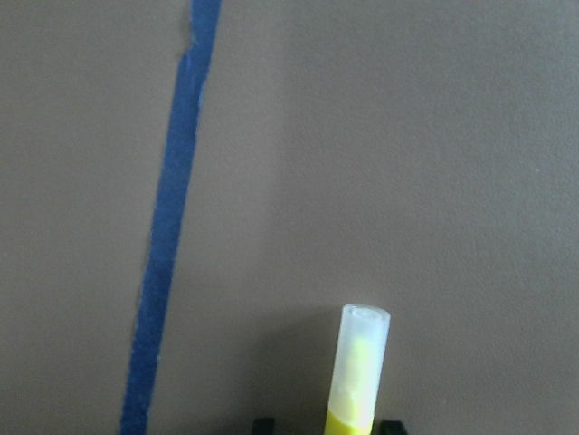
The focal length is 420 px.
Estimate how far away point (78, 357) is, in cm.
14.9
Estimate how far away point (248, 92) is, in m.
0.136
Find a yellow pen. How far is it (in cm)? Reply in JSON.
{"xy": [365, 325], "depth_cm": 13.8}
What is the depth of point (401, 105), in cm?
13.6
